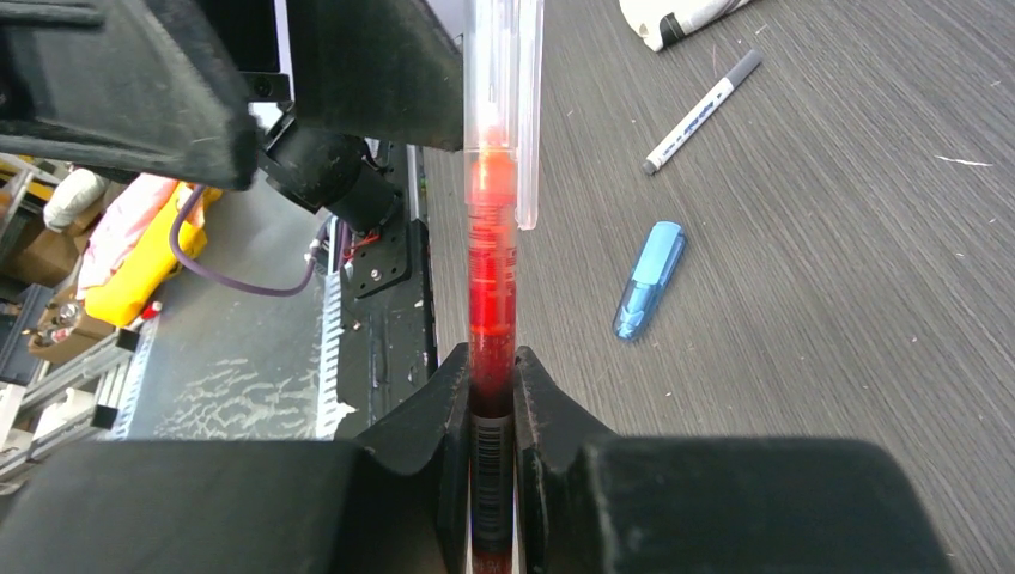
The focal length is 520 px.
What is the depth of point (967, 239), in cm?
27.6
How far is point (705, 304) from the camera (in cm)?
33.6
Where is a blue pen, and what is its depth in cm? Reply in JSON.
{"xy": [664, 242], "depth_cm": 35.6}
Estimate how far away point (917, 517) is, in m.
0.03
